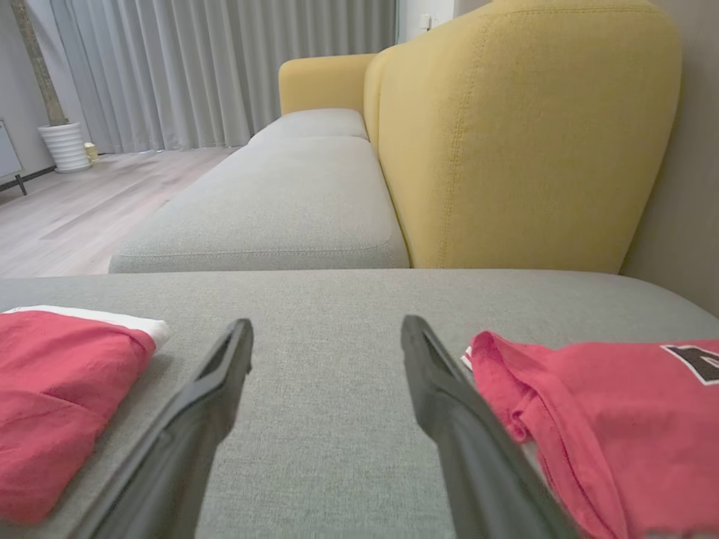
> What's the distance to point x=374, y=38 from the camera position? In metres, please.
3.399 metres
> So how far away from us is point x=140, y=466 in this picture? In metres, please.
0.057 metres
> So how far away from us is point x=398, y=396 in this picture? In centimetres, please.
27.5 centimetres
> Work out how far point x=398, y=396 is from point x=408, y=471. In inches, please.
2.4 inches
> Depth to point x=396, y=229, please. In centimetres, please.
72.8 centimetres
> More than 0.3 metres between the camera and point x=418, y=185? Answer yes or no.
Yes
